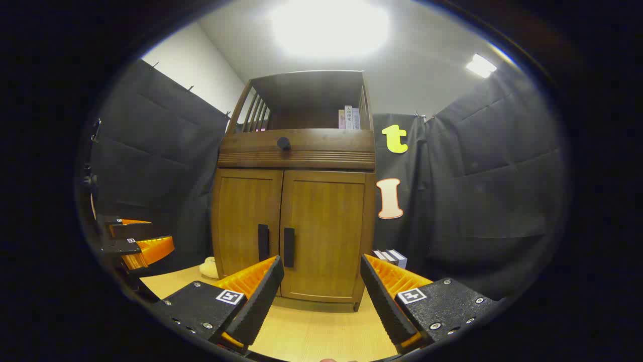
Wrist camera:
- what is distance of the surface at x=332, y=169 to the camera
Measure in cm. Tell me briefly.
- 47.0 centimetres from the camera.
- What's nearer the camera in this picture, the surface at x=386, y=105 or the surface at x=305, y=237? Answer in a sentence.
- That would be the surface at x=305, y=237.
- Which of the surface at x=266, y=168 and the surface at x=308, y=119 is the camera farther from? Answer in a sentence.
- The surface at x=308, y=119 is the more distant one.
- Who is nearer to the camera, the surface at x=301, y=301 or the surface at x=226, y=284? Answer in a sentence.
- The surface at x=226, y=284 is nearer the lens.
